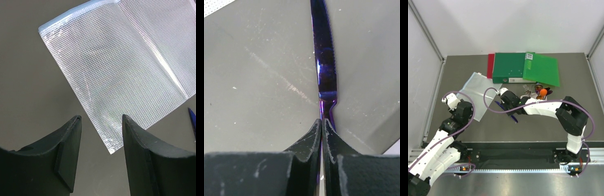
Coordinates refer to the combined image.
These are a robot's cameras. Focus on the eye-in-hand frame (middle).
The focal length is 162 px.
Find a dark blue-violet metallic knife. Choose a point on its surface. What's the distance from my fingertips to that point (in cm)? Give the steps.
Where the fingertips would meet: at (322, 122), depth ≈ 14.9 cm
Dark blue-violet metallic knife: at (324, 62), depth ≈ 15.7 cm
Forward = object depth − fingertip depth = 15.7 − 14.9 = 0.8 cm
Right of the fingertips ≈ 0.2 cm
Down from the fingertips ≈ -5.7 cm
Total distance = √(forward² + right² + down²) = √(0.8² + 0.2² + (-5.7)²) = 5.8 cm
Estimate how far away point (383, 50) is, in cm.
15.6
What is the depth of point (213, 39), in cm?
15.9
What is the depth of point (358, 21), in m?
0.150
